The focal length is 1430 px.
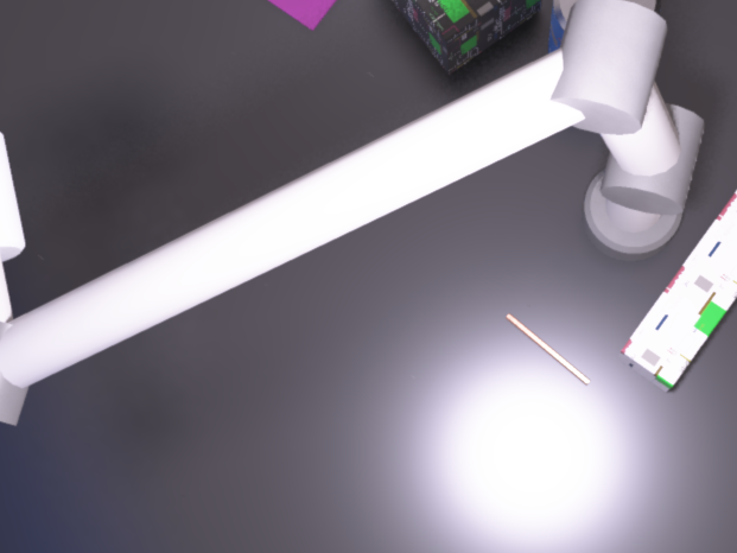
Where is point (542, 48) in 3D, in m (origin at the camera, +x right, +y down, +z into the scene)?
(0.135, -0.176, 1.106)

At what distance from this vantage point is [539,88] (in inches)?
30.34

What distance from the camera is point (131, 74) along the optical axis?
113.2 centimetres

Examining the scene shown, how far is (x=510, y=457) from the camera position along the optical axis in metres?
1.05

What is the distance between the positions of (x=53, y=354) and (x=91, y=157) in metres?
0.30

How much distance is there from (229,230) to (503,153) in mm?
163

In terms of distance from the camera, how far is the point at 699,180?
1.07m

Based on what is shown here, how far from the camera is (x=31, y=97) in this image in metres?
1.14

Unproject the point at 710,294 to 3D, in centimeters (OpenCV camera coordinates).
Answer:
(24.2, 1.3, 101.9)

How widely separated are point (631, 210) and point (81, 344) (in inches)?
15.10

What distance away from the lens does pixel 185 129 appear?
111.9cm

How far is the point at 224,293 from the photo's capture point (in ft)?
3.58

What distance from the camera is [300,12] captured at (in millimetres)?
1126

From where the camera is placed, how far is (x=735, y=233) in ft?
3.37

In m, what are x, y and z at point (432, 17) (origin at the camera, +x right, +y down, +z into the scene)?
(0.047, -0.188, 1.038)

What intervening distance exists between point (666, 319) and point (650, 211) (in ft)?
0.38
